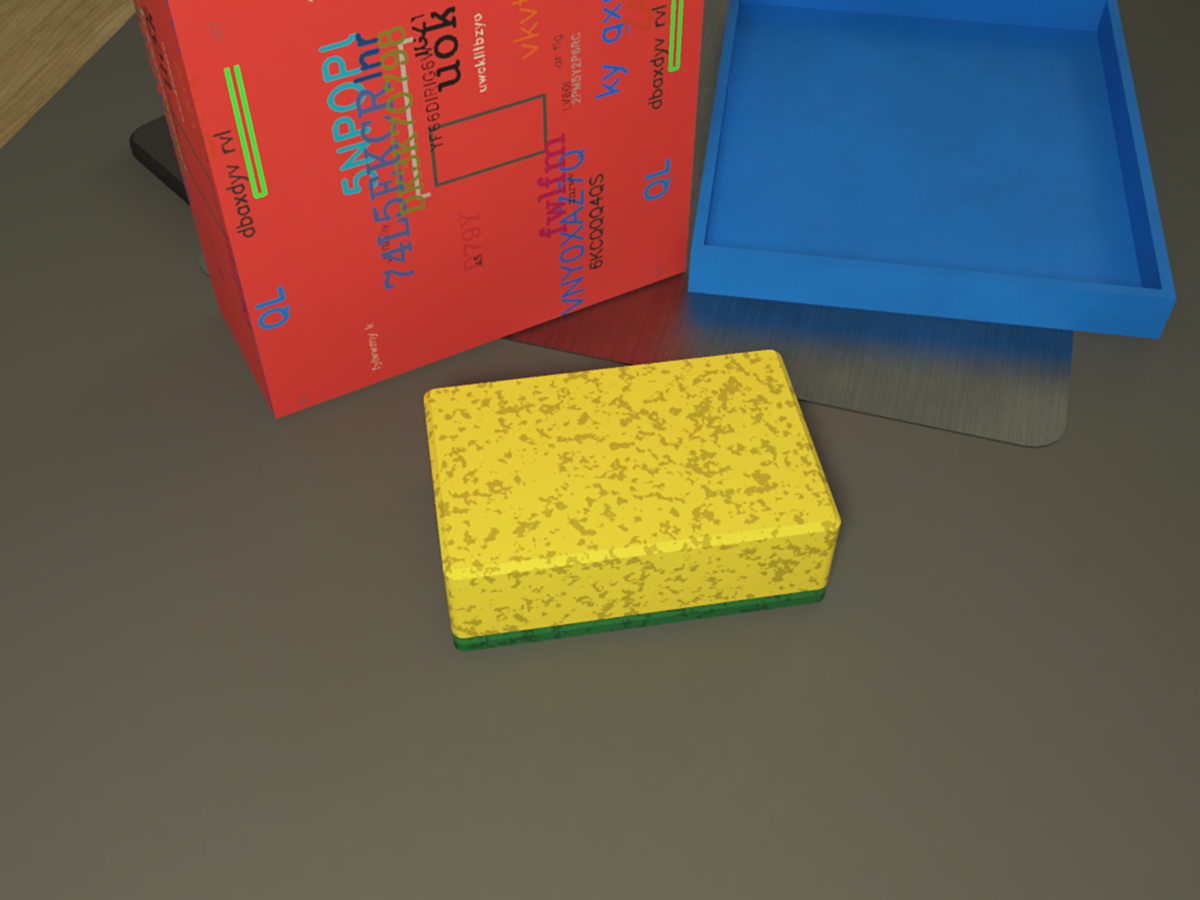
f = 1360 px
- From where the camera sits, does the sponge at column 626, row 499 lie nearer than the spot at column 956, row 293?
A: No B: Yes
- B: Yes
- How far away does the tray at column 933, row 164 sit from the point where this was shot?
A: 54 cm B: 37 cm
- A: 54 cm
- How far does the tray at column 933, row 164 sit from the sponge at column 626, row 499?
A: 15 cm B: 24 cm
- B: 24 cm
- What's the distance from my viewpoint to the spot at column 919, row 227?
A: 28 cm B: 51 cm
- B: 51 cm
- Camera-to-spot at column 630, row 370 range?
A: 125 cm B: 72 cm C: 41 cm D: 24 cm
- C: 41 cm
